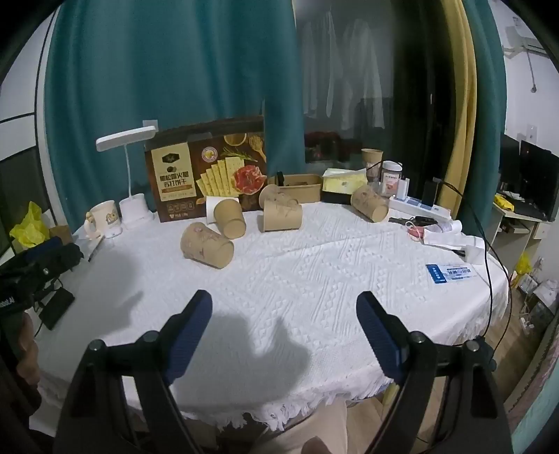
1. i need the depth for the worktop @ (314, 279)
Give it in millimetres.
approx. 343 mm
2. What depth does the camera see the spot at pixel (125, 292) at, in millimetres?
approx. 311 mm
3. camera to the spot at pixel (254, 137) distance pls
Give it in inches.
approx. 19.6 in
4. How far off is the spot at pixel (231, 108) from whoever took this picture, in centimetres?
approx. 56.7 cm
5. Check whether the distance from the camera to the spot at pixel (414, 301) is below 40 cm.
yes
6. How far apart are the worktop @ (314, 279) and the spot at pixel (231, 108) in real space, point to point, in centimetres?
approx. 55.6 cm
